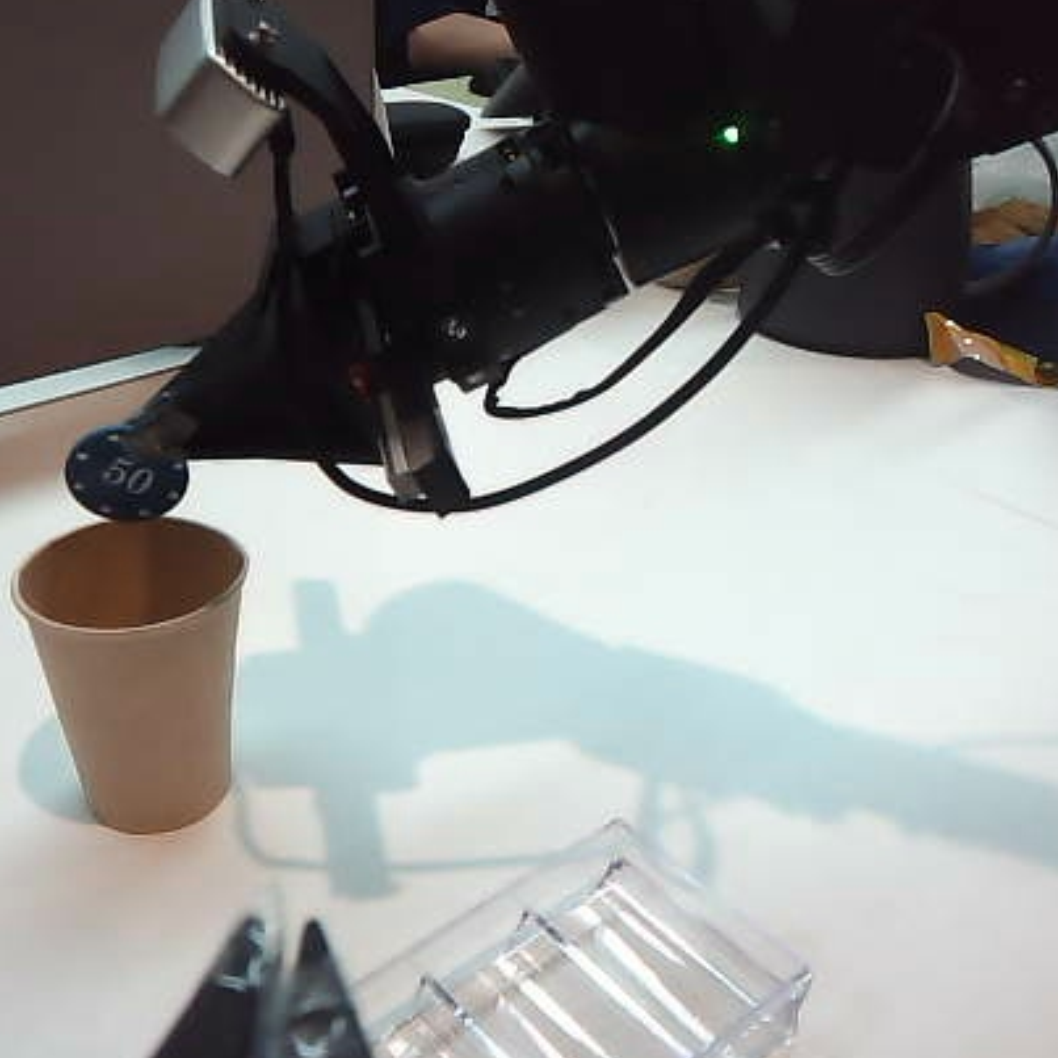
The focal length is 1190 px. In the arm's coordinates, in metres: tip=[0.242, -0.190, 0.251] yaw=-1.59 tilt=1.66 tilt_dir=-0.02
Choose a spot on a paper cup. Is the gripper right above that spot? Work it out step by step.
Paper cup: at (137, 670)
Going straight down, the gripper lands: below the image
Error right in the image ≈ -0.083 m
Error up in the image ≈ 0.246 m
Image right, in the arm's axes = (cos(yaw), sin(yaw)) = (cos(-1.59), sin(-1.59)) = (-0.019, -1.000)
Image up, in the arm's axes = (-sin(yaw), cos(yaw)) = (1.000, -0.019)
Move = error right × image right + error up × image up = -0.083 × (-0.019, -1.000) + 0.246 × (1.000, -0.019) = (0.248, 0.078) m
Target = tip + move = (0.242, -0.190) + (0.248, 0.078) = (0.490, -0.112) m
Distance to move = √(0.248² + 0.078²) = 0.260 m
Lined up (within 0.02 m)? 0.260 ≥ 0.02, so no
